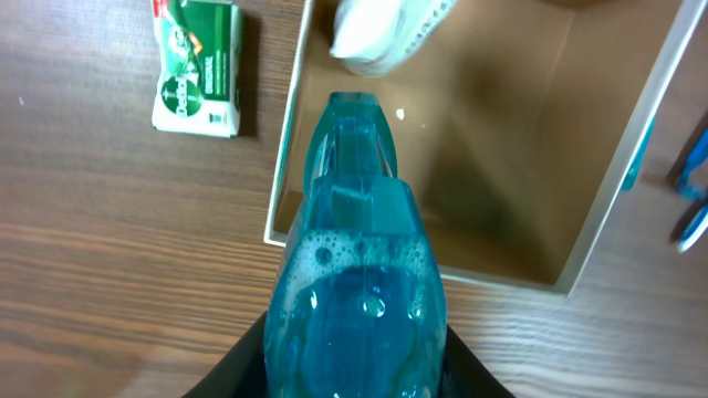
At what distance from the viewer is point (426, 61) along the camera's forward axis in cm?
26.9

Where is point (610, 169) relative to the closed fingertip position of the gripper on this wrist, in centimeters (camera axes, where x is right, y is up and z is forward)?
(14.5, 5.1, 10.5)

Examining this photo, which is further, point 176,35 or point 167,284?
point 167,284

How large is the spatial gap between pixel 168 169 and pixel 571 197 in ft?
0.954

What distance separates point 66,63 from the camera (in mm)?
257

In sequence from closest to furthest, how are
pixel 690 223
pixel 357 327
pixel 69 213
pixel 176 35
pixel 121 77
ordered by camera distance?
pixel 357 327 < pixel 176 35 < pixel 121 77 < pixel 69 213 < pixel 690 223

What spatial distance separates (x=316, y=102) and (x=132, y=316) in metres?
0.252

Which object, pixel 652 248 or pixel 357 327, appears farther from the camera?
pixel 652 248

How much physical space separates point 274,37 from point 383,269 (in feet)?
0.799

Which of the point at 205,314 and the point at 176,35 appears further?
the point at 205,314

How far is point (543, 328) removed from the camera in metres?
0.347

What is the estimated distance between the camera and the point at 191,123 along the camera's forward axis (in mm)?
246

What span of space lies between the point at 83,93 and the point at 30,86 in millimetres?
37

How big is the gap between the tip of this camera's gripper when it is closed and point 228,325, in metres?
0.271

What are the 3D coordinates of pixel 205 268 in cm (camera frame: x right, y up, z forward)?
(-12.9, -5.9, 30.9)

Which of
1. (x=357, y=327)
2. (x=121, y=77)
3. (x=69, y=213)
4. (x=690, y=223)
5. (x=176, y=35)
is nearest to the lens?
(x=357, y=327)

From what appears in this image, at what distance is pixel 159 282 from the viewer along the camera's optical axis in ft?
1.020

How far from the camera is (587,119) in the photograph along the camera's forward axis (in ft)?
0.746

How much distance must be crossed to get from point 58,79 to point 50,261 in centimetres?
15.2

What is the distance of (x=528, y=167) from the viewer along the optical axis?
0.938ft

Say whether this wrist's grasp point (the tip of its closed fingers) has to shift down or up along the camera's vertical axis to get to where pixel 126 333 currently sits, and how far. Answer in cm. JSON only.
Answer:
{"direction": "down", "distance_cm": 8.8}

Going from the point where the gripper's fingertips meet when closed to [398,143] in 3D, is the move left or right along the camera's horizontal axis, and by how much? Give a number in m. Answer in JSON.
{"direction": "right", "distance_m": 0.036}

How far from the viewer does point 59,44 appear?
0.253 meters

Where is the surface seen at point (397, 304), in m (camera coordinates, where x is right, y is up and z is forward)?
(0.007, -0.018, 0.063)

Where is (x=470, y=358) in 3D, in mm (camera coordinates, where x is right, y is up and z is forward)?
(22, -30, 67)

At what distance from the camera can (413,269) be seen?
0.064 m

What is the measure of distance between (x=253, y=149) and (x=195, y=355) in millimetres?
206
